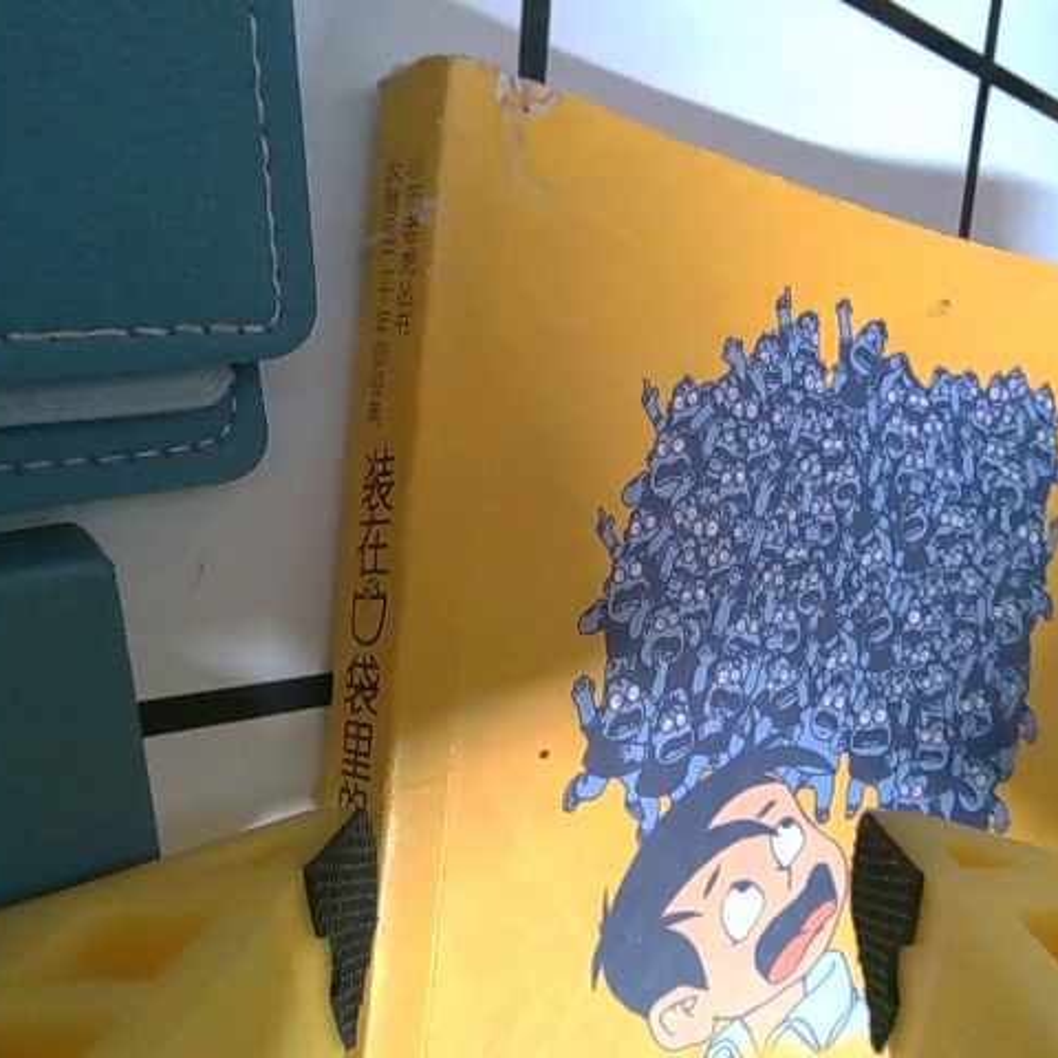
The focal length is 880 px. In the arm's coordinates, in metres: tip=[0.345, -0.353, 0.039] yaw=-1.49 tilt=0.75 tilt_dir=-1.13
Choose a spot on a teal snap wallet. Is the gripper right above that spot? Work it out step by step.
Teal snap wallet: at (109, 230)
Going straight down, the gripper lands at: (540, 803)
Gap right in the image ~ -0.038 m
Gap up in the image ~ 0.062 m
Image right, in the arm's axes = (cos(yaw), sin(yaw)) = (cos(-1.49), sin(-1.49)) = (0.081, -0.997)
Image up, in the arm's axes = (-sin(yaw), cos(yaw)) = (0.997, 0.081)
Move = gap right * image right + gap up * image up = -0.038 * (0.081, -0.997) + 0.062 * (0.997, 0.081) = (0.059, 0.043) m
Target = tip + move = (0.345, -0.353) + (0.059, 0.043) = (0.404, -0.310) m
Distance to move = sqrt(0.059**2 + 0.043**2) = 0.073 m
Lined up (within 0.02 m)? 0.073 >= 0.02, so no
